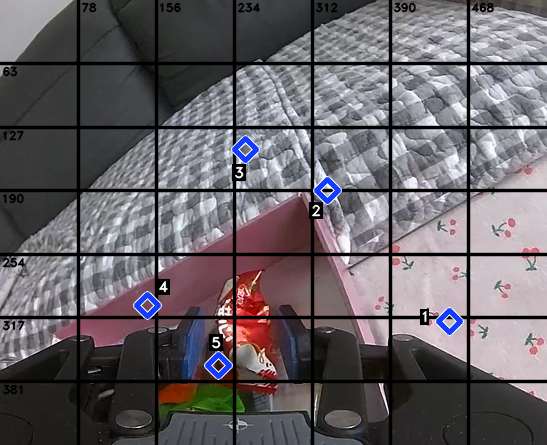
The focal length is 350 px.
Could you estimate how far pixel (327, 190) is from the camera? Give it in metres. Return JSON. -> {"value_m": 0.245}
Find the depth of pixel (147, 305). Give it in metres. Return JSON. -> {"value_m": 0.250}
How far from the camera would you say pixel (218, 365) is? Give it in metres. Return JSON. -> {"value_m": 0.189}
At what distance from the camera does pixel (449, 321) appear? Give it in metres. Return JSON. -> {"value_m": 0.186}
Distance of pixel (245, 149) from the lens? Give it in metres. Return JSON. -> {"value_m": 0.323}
